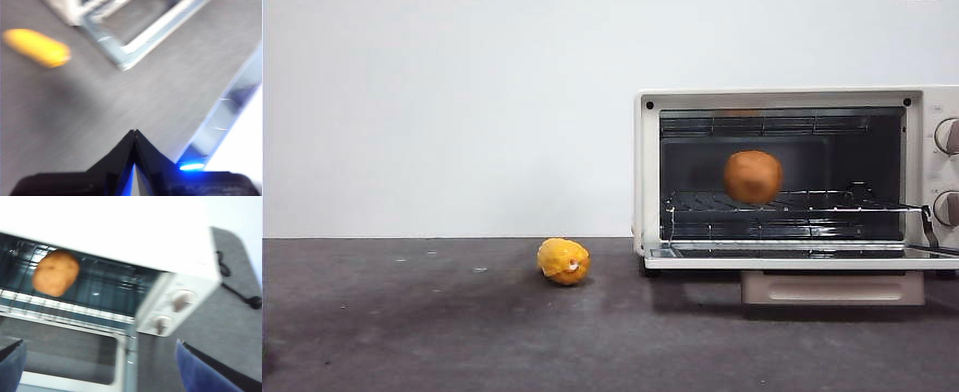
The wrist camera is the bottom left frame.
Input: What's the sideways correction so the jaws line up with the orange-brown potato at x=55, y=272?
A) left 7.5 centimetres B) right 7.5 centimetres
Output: A) left 7.5 centimetres
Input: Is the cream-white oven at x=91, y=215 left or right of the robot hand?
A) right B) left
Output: B) left
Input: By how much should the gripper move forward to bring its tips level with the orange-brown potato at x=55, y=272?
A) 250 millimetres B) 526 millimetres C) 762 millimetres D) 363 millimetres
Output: A) 250 millimetres
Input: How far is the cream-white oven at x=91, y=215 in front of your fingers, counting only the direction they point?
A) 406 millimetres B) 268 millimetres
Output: B) 268 millimetres
